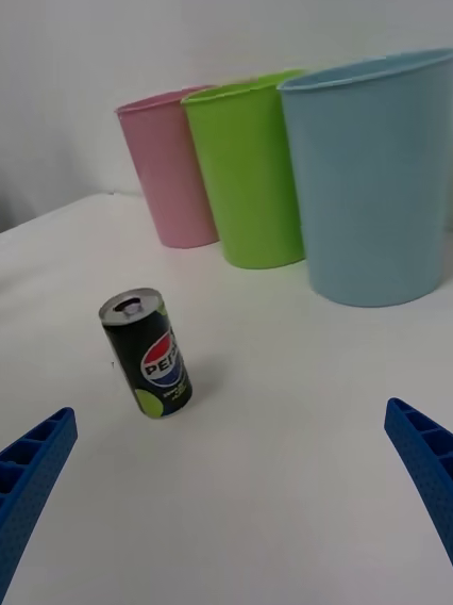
Looking at this photo, what's the depth of point [90, 478]? A rough figure will do. Answer: roughly 32 cm
What's the depth to point [48, 119]? A rough figure will do. Answer: roughly 115 cm
Which is nearer in depth, point [187, 105] or point [278, 453]? Answer: point [278, 453]
How far does the camera sit from the can located at [149, 355]? A rough figure will do. Answer: roughly 33 cm
What's the distance from my viewpoint to point [189, 252]? A rough figure will do. Answer: roughly 67 cm
How far back from the lens is point [335, 250]? A rough figure will do. Answer: roughly 42 cm
Give me the range from the camera to point [150, 259]. A rough figure will do. Answer: roughly 68 cm
